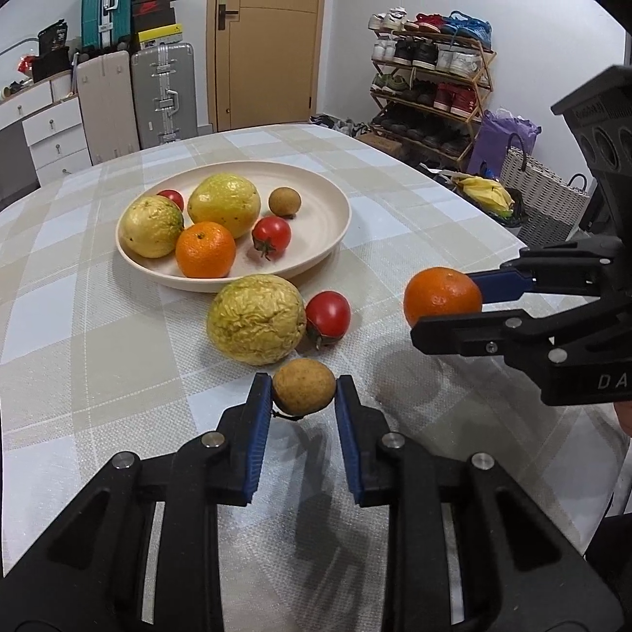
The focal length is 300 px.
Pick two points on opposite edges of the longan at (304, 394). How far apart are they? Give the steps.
Physical size ≈ 2.6 cm
Edge pixels: (304, 358), (304, 417)
Size in pixels = 417 − 358 = 59 px
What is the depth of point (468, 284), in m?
0.142
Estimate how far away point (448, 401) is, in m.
0.174
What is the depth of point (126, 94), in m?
1.214
